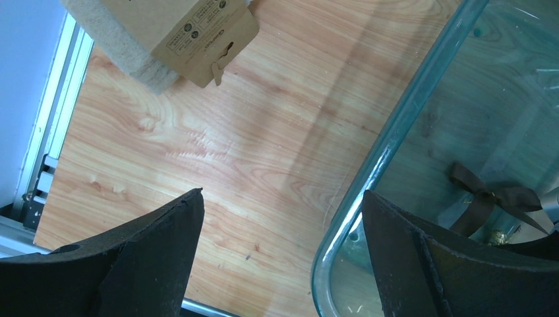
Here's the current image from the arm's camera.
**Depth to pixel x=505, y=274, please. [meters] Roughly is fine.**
It's 0.05 meters away.

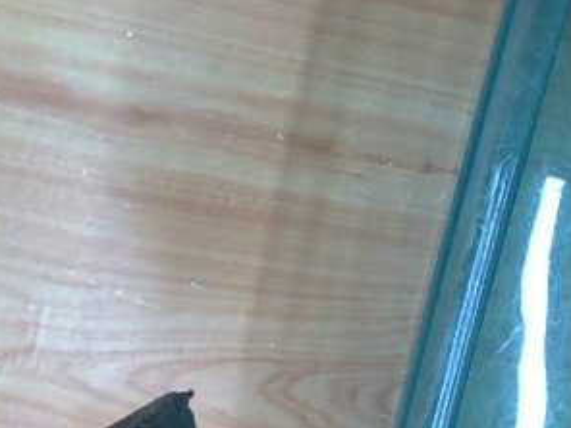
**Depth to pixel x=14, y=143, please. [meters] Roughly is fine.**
It's 0.27 meters away.

